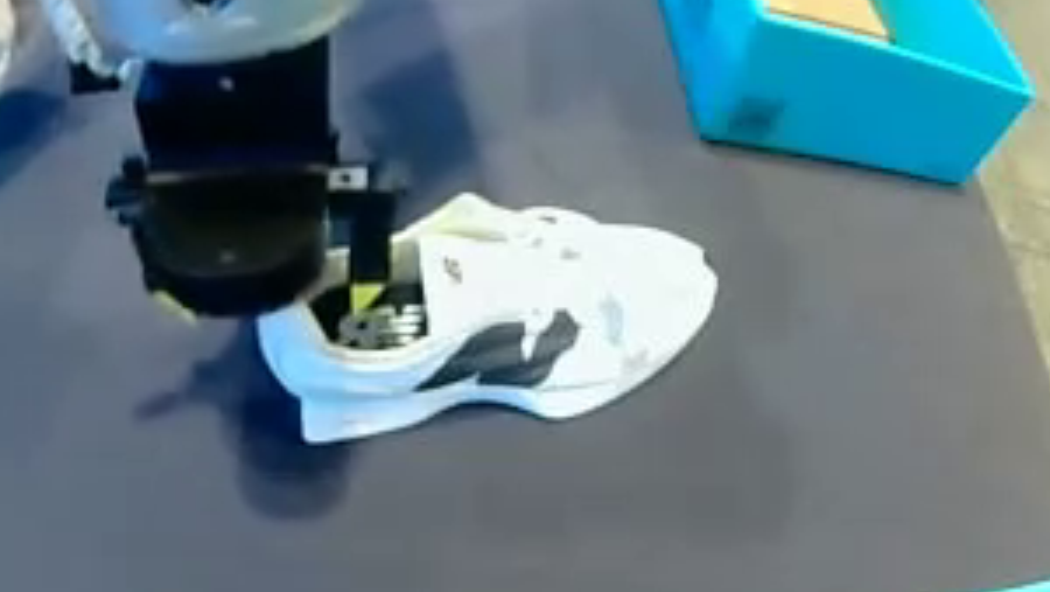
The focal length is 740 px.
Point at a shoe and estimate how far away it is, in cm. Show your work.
Position in the image: (540, 310)
Opposite edges: (475, 199), (496, 401)
Span in the image = sqrt((496 - 475)**2 + (401 - 199)**2) = 203 px
Physical span ~ 12.0 cm
Depth = focal length * physical span / span in the image = 740 * 12.0 / 203 = 43.7 cm
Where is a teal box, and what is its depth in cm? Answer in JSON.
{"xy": [932, 99], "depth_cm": 49.5}
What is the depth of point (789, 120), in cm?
54.3
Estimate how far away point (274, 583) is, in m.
0.41
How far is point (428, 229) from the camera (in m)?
0.40
